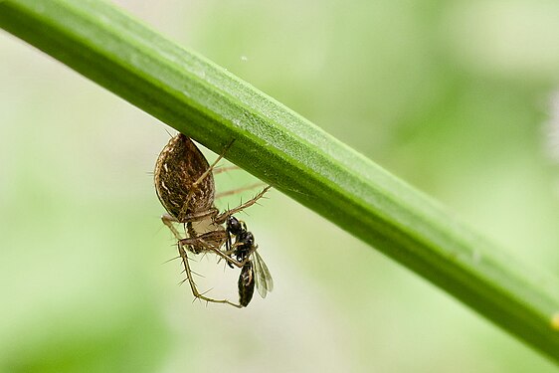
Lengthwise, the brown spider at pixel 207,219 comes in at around 1.1 cm.
